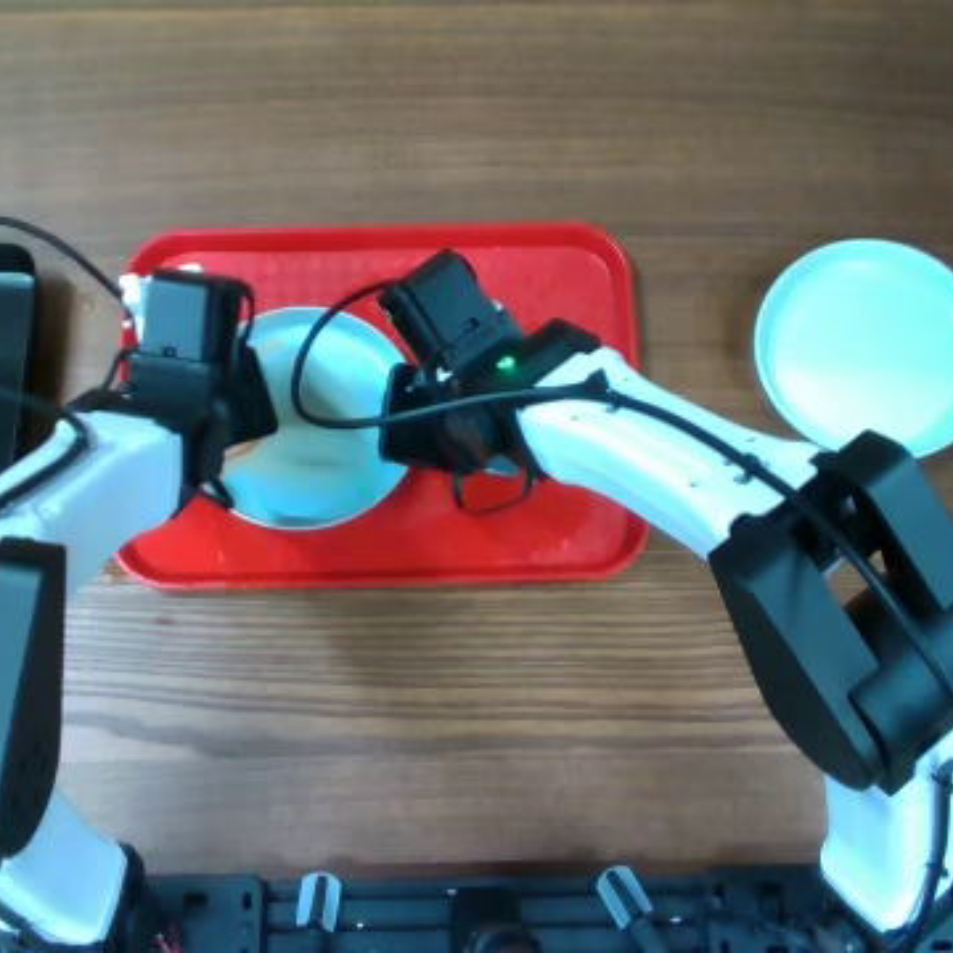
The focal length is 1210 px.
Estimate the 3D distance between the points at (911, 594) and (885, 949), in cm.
27.6
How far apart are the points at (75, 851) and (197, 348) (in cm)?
28.9
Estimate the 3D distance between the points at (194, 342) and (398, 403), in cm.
16.2
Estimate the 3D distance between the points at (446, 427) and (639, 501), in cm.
21.7
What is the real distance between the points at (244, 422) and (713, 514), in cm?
42.8
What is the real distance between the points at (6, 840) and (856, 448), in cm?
37.1
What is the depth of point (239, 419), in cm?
85.3
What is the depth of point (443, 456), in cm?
83.0
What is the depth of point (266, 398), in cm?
85.1
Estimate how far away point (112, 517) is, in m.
0.586
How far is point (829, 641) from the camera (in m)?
0.479
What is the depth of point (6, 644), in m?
0.459
